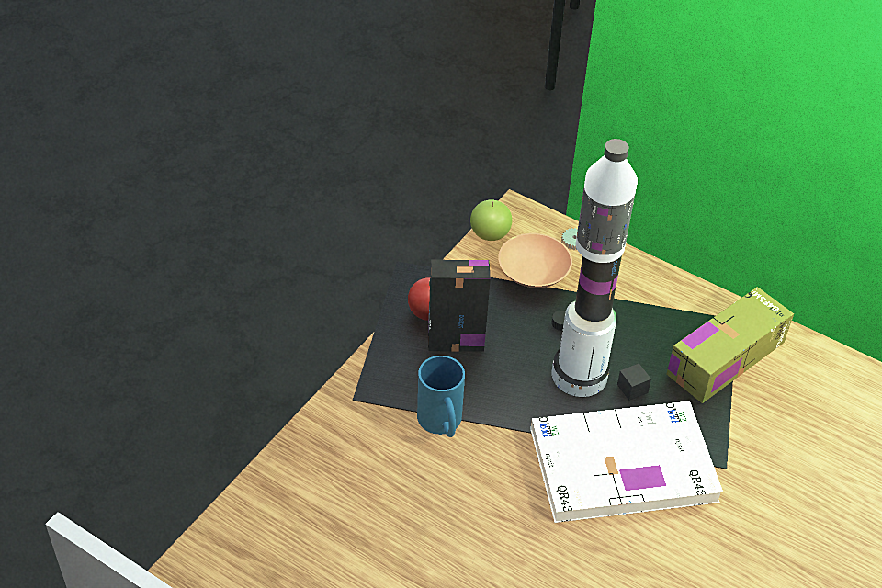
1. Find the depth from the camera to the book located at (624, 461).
Around 6.1 ft.
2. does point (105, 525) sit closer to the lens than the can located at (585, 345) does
no
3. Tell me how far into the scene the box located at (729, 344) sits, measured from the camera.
The camera is 6.5 ft from the box located at (729, 344).
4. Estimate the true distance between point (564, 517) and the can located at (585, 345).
Estimated: 0.8 ft.
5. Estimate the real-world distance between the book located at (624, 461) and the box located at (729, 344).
Close to 0.8 ft.
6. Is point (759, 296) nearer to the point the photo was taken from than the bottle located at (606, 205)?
no
